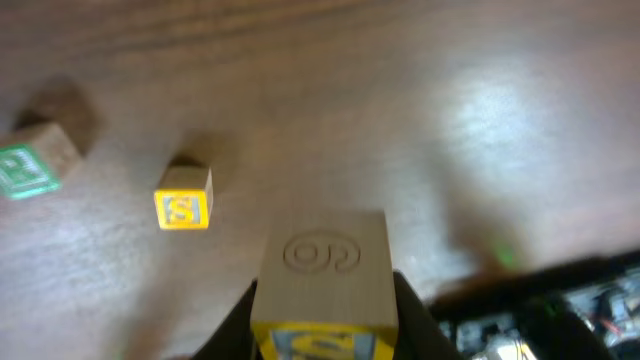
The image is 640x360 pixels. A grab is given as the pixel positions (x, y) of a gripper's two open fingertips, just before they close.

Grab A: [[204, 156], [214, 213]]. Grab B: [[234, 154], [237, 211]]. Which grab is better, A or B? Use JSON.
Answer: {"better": "A", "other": "misses"}

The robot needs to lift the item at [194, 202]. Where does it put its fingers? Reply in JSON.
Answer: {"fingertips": [[149, 189], [227, 186]]}

